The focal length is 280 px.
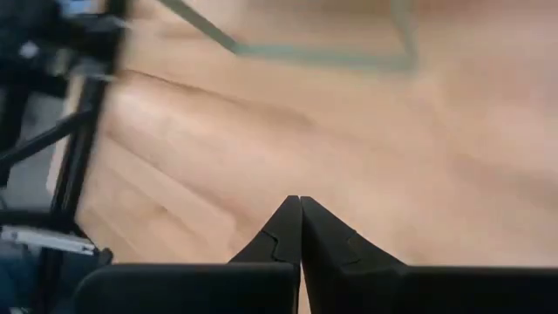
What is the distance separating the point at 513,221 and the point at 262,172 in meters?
0.230

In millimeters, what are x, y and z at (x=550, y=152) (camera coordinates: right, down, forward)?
(191, -5, 195)

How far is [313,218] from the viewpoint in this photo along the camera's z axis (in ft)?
0.278

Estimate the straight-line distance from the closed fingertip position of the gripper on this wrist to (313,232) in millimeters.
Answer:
30

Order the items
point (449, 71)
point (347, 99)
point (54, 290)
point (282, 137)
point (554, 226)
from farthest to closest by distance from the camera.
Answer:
1. point (54, 290)
2. point (282, 137)
3. point (347, 99)
4. point (449, 71)
5. point (554, 226)

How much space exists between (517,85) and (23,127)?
3.720 feet

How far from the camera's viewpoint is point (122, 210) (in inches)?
19.26

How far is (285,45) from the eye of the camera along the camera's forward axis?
33.1 cm

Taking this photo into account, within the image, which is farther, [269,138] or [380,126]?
[269,138]

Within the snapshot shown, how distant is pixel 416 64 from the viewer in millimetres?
249

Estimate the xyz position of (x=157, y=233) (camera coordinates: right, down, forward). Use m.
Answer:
(-0.182, 0.113, 0.429)

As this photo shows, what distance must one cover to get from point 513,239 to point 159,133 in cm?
44.9

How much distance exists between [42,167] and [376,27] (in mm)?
776

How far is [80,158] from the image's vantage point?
0.573 meters

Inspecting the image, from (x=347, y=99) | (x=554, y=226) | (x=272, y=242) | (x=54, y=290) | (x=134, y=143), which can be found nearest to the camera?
(x=272, y=242)

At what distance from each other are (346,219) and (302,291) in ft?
0.295

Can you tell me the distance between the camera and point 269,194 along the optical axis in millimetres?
324

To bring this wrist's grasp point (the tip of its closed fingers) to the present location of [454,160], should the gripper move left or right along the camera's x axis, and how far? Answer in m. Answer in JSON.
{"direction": "right", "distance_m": 0.133}

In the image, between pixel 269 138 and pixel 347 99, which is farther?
pixel 269 138

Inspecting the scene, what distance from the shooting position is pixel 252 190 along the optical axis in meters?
0.338

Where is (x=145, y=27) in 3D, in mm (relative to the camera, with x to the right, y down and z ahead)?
(-237, -237, 507)

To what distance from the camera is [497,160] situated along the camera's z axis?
8.32 inches

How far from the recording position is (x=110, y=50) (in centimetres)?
54.2

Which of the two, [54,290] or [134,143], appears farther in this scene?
[54,290]

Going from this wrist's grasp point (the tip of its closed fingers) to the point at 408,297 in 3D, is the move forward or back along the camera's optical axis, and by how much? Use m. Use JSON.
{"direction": "back", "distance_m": 0.073}

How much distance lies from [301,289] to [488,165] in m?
0.202

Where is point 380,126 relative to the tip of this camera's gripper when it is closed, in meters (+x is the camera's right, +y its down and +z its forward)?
(0.086, -0.049, 0.153)
